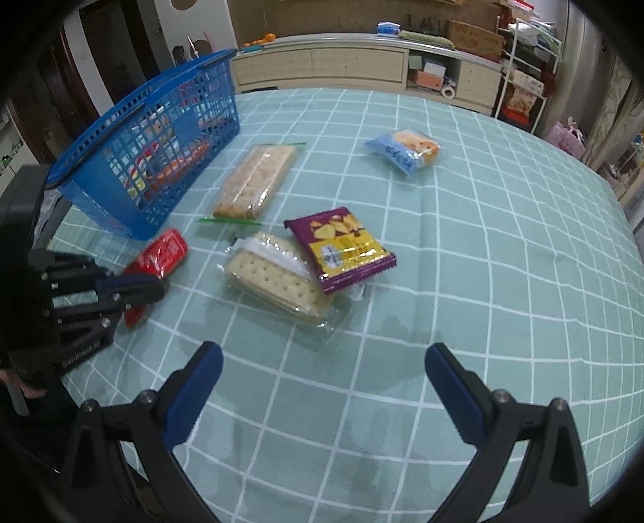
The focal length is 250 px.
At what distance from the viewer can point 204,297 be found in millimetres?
176

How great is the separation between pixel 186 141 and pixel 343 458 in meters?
0.312

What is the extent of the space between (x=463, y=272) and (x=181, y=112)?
297mm

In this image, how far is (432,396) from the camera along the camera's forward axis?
12.9 centimetres

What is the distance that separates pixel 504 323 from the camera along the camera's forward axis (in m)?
0.144

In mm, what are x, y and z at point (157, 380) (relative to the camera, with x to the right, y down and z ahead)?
(-127, 82, 143)

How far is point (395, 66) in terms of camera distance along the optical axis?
100.4 cm

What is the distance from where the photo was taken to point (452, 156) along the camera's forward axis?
23.8 cm

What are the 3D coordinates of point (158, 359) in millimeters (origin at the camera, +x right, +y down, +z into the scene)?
(-128, 67, 151)

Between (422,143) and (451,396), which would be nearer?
(451,396)

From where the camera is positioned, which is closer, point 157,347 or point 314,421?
point 314,421

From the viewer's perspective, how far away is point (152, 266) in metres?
0.170

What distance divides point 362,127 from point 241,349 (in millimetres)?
288

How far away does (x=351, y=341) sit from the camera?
15.2 cm

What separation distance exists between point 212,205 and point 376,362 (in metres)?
0.207

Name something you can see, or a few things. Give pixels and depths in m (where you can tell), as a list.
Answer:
- blue basket (153,149): 0.169 m
- purple chip bag (342,246): 0.164 m
- clear cracker pack (278,282)

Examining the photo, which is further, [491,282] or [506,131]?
[506,131]

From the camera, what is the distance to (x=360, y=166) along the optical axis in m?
0.234
